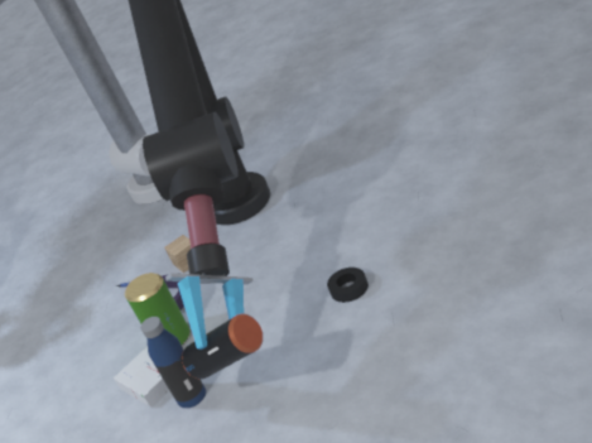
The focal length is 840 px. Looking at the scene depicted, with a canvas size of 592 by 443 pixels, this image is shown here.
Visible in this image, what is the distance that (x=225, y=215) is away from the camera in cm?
158.5

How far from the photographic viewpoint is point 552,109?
1565 millimetres

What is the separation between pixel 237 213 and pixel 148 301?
341 millimetres

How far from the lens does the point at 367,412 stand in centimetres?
112.9

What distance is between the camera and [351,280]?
53.27 inches

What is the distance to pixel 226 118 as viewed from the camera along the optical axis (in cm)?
150.2

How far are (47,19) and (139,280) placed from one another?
1.833 feet

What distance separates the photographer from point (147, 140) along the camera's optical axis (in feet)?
3.980

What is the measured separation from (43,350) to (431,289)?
2.270 ft

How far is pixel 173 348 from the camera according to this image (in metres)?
1.186

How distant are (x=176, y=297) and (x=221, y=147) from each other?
1.158ft

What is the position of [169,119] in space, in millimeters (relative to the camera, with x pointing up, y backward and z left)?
(150, -1233, 185)

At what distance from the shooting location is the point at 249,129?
1.890 m

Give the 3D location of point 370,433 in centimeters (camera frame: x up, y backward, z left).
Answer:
(-27.7, -109.9, -9.7)

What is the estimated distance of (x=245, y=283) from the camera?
3.944ft

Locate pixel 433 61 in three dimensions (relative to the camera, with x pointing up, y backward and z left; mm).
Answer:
(348, -1862, -298)
